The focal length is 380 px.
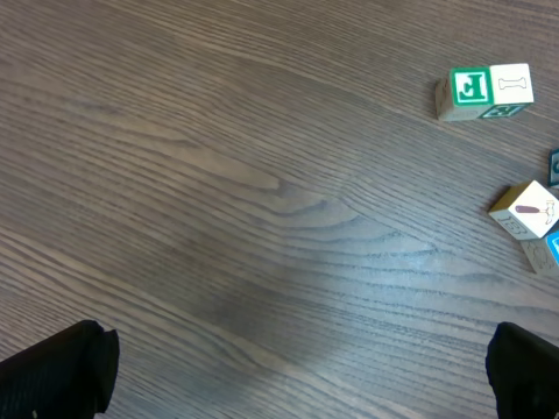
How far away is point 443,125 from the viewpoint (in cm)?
30.3

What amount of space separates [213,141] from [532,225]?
0.806ft

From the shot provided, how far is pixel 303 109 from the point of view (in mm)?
309

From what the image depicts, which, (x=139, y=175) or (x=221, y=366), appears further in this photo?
(x=139, y=175)

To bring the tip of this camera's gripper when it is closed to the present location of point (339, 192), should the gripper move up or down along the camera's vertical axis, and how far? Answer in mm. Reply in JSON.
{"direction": "up", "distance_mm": 47}

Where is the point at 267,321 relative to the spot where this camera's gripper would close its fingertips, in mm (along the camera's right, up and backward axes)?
(-10, -51, -192)

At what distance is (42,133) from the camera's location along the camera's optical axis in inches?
12.42

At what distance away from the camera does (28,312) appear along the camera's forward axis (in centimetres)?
29.5

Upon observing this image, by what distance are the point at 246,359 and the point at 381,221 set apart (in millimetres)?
147

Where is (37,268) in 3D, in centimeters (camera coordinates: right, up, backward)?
(-19.0, -4.6, -30.0)

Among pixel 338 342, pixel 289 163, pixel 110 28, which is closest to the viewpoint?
pixel 338 342

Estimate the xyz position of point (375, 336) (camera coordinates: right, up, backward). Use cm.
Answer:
(7.3, -9.6, -28.3)

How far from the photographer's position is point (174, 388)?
0.283m

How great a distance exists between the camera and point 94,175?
0.309 meters

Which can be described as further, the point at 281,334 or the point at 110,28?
the point at 110,28

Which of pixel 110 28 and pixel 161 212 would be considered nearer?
pixel 161 212

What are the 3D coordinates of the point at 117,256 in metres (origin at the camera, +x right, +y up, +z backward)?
(-0.127, -0.037, -0.298)

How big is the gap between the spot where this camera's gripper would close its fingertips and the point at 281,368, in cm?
20.5

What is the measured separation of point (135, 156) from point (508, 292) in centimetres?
31.2

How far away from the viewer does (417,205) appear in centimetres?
29.5

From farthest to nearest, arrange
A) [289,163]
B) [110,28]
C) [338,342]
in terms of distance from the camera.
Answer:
[110,28] → [289,163] → [338,342]

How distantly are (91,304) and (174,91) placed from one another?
18.2 cm

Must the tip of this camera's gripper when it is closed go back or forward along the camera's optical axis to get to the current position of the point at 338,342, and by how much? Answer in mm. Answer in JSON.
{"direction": "forward", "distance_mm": 188}

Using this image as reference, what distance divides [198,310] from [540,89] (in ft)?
1.080

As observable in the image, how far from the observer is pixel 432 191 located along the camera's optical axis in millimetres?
296

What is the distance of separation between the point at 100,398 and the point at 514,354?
99mm

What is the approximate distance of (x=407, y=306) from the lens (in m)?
0.285
